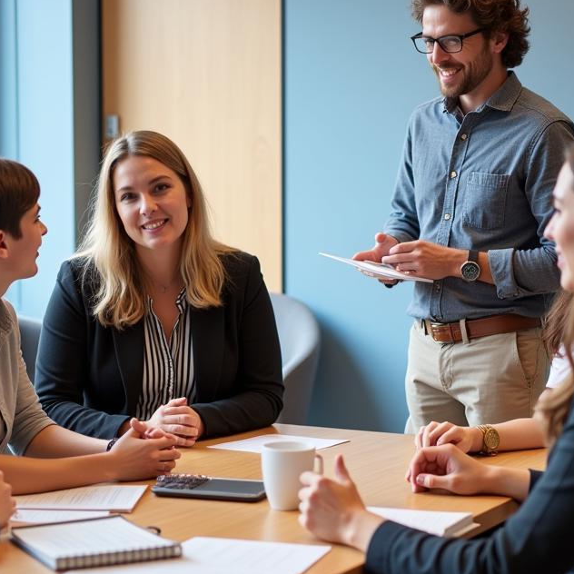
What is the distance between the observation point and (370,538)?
1.54 metres

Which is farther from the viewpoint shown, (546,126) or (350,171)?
(350,171)

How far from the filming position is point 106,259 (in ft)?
8.56

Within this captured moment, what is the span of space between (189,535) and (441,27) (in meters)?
1.83

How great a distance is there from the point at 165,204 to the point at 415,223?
986 millimetres

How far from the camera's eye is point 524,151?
298 centimetres

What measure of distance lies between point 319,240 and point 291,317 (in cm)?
30

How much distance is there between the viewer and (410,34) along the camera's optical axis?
408 cm

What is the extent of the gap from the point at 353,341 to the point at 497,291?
1.37 metres

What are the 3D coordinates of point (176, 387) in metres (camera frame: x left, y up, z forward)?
(0.24, -0.22, 2.58)

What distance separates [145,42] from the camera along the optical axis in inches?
185

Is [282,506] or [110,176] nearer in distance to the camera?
[282,506]

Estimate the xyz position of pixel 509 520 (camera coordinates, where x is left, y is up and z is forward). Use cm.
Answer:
(-27, -28, 141)

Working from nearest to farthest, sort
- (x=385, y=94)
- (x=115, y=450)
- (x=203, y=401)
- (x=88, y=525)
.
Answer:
(x=88, y=525) < (x=115, y=450) < (x=203, y=401) < (x=385, y=94)

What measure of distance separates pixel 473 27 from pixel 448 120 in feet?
0.84

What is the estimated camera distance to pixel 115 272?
2.59 m

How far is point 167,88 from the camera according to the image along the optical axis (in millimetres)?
4670

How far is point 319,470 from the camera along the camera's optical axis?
179 cm

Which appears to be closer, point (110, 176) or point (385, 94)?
point (110, 176)

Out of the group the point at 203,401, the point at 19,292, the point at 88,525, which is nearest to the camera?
the point at 88,525

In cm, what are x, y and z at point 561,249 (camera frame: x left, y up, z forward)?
(-36, 5, 155)

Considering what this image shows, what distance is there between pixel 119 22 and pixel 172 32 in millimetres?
267

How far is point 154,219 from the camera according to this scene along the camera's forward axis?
102 inches
